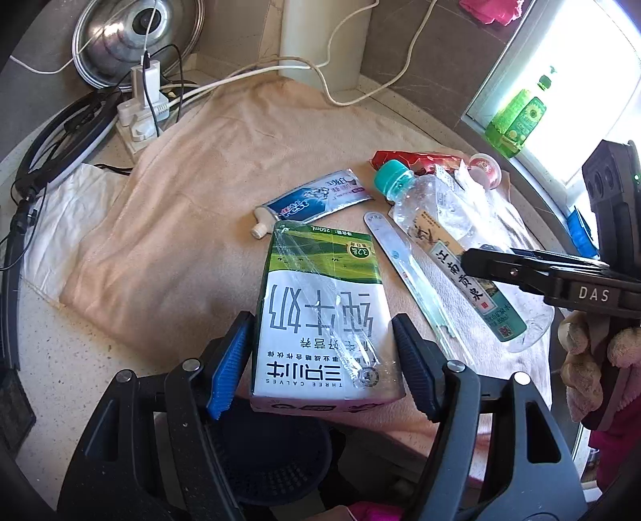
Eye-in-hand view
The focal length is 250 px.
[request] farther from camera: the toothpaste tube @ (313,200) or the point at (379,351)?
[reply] the toothpaste tube @ (313,200)
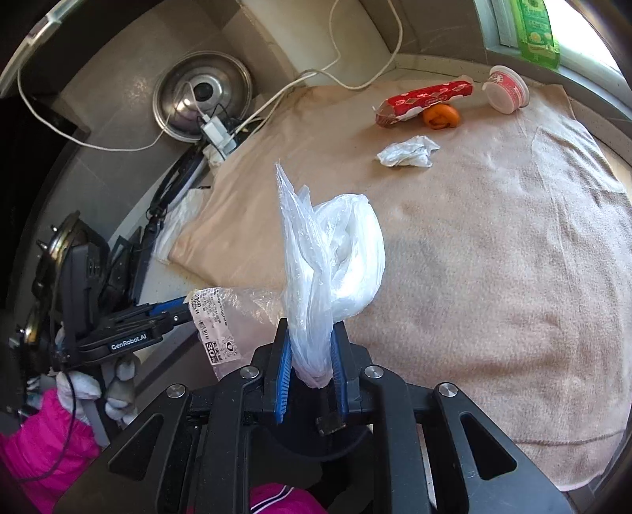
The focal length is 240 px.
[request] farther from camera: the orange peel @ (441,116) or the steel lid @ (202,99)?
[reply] the steel lid
